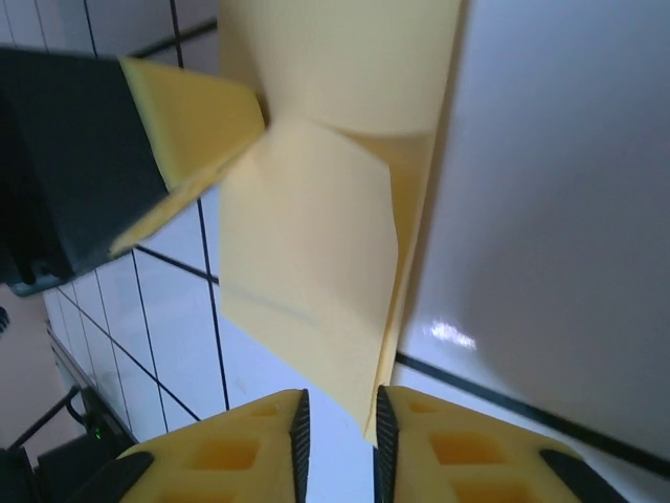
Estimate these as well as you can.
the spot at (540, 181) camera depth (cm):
8.0
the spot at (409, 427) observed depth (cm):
7.0
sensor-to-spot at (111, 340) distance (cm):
35.7
